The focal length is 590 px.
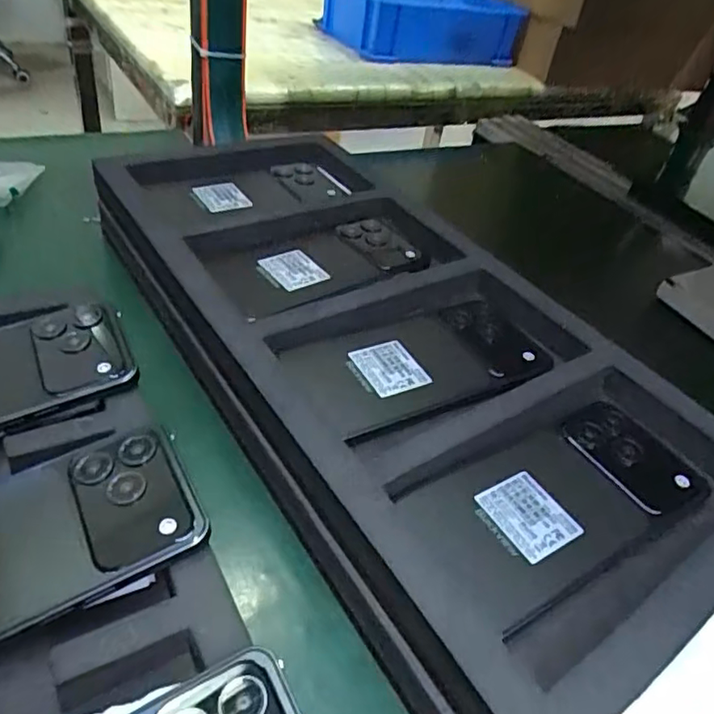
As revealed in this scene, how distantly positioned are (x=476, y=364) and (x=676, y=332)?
11.37 inches

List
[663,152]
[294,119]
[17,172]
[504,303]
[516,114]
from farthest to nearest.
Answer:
[663,152] → [516,114] → [294,119] → [17,172] → [504,303]

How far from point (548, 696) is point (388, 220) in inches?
13.77

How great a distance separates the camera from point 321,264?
41.8cm

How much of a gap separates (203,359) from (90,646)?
0.171 metres

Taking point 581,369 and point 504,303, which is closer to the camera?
point 581,369

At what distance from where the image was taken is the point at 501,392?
0.332 m

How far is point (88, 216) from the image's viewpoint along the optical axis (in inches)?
20.03

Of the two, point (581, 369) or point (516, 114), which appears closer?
point (581, 369)

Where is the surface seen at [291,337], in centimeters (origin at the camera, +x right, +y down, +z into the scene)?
(-3.9, -1.2, 34.7)

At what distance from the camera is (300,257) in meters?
0.420

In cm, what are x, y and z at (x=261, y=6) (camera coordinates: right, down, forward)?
(-16.5, -60.6, 102.6)

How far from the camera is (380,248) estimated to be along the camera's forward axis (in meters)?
0.453

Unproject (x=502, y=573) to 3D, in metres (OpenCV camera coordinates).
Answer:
(0.063, 0.094, 0.257)

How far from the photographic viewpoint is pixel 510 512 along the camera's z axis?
0.926 ft

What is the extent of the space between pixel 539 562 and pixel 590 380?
12.8 cm

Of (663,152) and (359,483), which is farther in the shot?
(663,152)

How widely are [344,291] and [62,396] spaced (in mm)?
180

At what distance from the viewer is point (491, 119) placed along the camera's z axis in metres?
0.906

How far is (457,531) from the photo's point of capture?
268mm

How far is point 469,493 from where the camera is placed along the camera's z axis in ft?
0.942

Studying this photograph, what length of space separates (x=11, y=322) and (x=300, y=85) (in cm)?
53.0

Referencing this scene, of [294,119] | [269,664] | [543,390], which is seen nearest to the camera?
[269,664]
